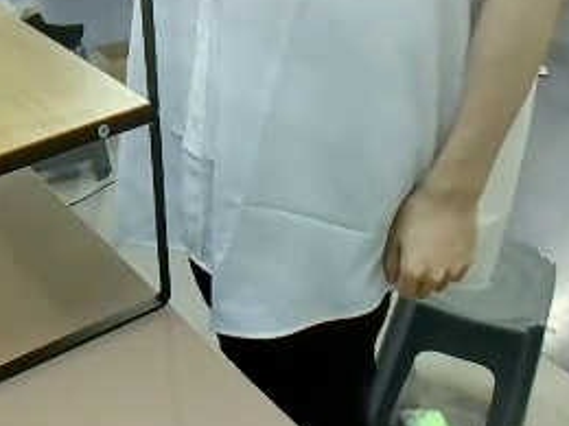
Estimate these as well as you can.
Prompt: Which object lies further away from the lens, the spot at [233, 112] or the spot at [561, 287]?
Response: the spot at [561, 287]

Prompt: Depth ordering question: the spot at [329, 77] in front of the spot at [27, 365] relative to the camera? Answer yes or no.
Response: no

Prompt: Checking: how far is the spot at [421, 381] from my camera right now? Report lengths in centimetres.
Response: about 161 centimeters

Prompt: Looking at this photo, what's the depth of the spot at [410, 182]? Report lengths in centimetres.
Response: about 67 centimeters

